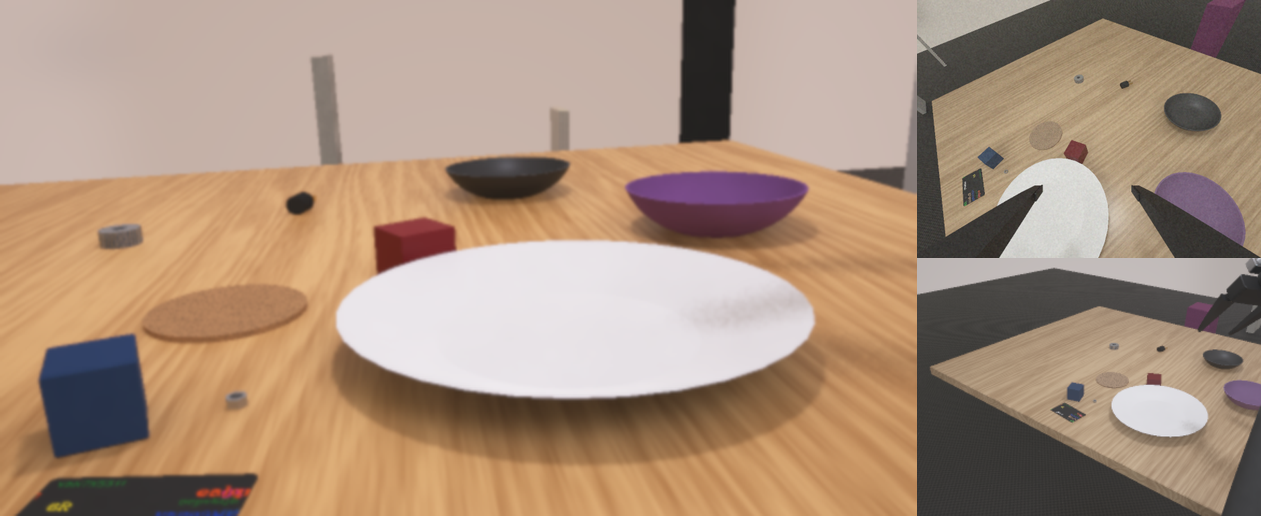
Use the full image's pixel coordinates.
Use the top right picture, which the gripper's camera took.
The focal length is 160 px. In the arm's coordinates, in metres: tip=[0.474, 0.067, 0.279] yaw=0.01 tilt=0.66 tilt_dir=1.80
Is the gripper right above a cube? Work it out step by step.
Cube: pixel (1076, 152)
Going straight down, the gripper lands at: (1103, 217)
Offset right in the picture: about -0.058 m
Offset up in the picture: about 0.140 m
Picture right, in the arm's axes = (cos(yaw), sin(yaw)) = (cos(0.01), sin(0.01)) = (1.000, 0.010)
Picture up, in the arm's axes = (-sin(yaw), cos(yaw)) = (-0.010, 1.000)
Move = offset right * picture right + offset up * picture up = -0.058 * (1.000, 0.010) + 0.140 * (-0.010, 1.000) = (-0.059, 0.139) m
Target = tip + move = (0.474, 0.067) + (-0.059, 0.139) = (0.415, 0.206) m
Length of the move = sqrt((-0.059)^2 + 0.139^2) = 0.151 m
Lined up (within 0.02 m)? 0.151 >= 0.02, so no
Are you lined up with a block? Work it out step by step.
Block: pixel (990, 158)
Going straight down, the gripper lands at: (1103, 217)
Offset right in the picture: about -0.292 m
Offset up in the picture: about 0.141 m
Picture right, in the arm's axes = (cos(yaw), sin(yaw)) = (cos(0.01), sin(0.01)) = (1.000, 0.010)
Picture up, in the arm's axes = (-sin(yaw), cos(yaw)) = (-0.010, 1.000)
Move = offset right * picture right + offset up * picture up = -0.292 * (1.000, 0.010) + 0.141 * (-0.010, 1.000) = (-0.293, 0.138) m
Target = tip + move = (0.474, 0.067) + (-0.293, 0.138) = (0.181, 0.205) m
Length of the move = sqrt((-0.293)^2 + 0.138^2) = 0.324 m
Lined up (within 0.02 m)? 0.324 >= 0.02, so no
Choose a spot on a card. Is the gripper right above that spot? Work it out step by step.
Card: pixel (972, 187)
Going straight down, the gripper lands at: (1103, 217)
Offset right in the picture: about -0.343 m
Offset up in the picture: about 0.078 m
Picture right, in the arm's axes = (cos(yaw), sin(yaw)) = (cos(0.01), sin(0.01)) = (1.000, 0.010)
Picture up, in the arm's axes = (-sin(yaw), cos(yaw)) = (-0.010, 1.000)
Move = offset right * picture right + offset up * picture up = -0.343 * (1.000, 0.010) + 0.078 * (-0.010, 1.000) = (-0.344, 0.075) m
Target = tip + move = (0.474, 0.067) + (-0.344, 0.075) = (0.130, 0.142) m
Length of the move = sqrt((-0.344)^2 + 0.075^2) = 0.352 m
Lined up (within 0.02 m)? 0.352 >= 0.02, so no
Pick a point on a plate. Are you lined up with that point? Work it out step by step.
Plate: pixel (1059, 212)
Going straight down, the gripper lands at: (1103, 217)
Offset right in the picture: about -0.098 m
Offset up in the picture: about 0.013 m
Picture right, in the arm's axes = (cos(yaw), sin(yaw)) = (cos(0.01), sin(0.01)) = (1.000, 0.010)
Picture up, in the arm's axes = (-sin(yaw), cos(yaw)) = (-0.010, 1.000)
Move = offset right * picture right + offset up * picture up = -0.098 * (1.000, 0.010) + 0.013 * (-0.010, 1.000) = (-0.098, 0.012) m
Target = tip + move = (0.474, 0.067) + (-0.098, 0.012) = (0.376, 0.079) m
Length of the move = sqrt((-0.098)^2 + 0.012^2) = 0.099 m
Lined up (within 0.02 m)? 0.099 >= 0.02, so no
